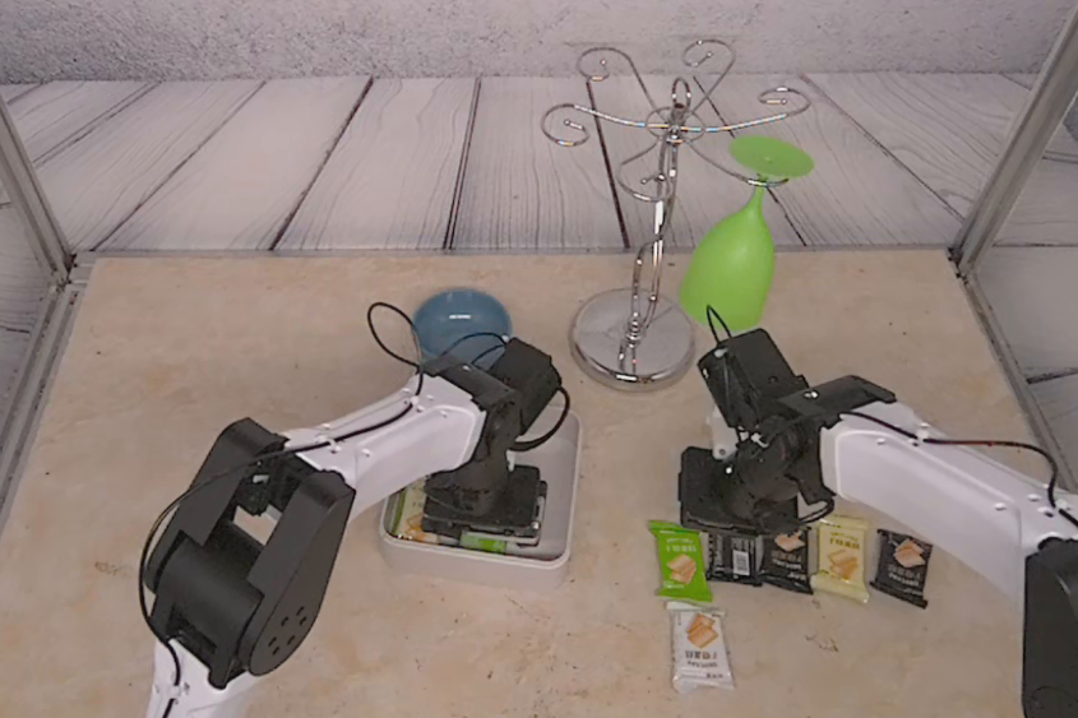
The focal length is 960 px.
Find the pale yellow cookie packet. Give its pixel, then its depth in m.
(841, 543), 0.959 m
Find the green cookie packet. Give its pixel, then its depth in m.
(681, 556), 0.949 m
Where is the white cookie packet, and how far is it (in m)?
(702, 656), 0.882 m
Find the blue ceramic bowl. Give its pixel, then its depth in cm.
(449, 327), 112.7 cm
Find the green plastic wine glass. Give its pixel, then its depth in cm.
(729, 263), 89.6 cm
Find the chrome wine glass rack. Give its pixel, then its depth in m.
(641, 338), 1.126 m
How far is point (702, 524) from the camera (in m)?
0.828
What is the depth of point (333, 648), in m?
0.906
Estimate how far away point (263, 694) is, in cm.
87.9
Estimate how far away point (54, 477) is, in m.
1.033
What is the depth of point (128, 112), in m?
1.112
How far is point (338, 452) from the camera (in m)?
0.601
